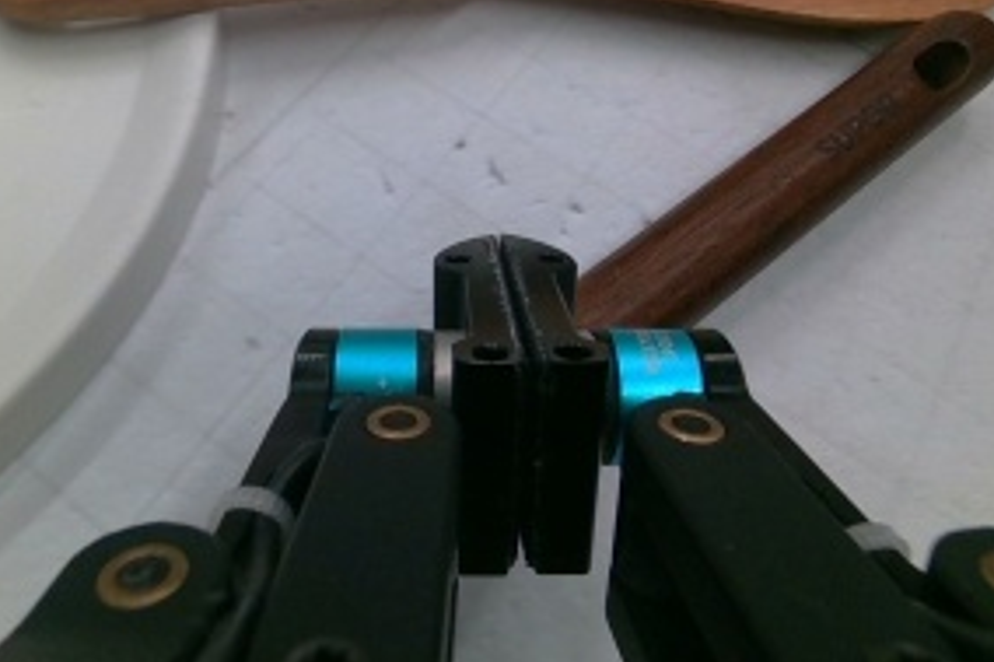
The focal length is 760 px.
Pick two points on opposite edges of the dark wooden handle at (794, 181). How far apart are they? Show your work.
Real size: about 1.8 cm
Opposite edges: (763, 140), (822, 219)
Size in the image = sqrt((822 - 763)^2 + (219 - 140)^2) = 99 px
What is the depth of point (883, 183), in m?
0.149
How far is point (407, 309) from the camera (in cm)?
12.9
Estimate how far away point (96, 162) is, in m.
0.126
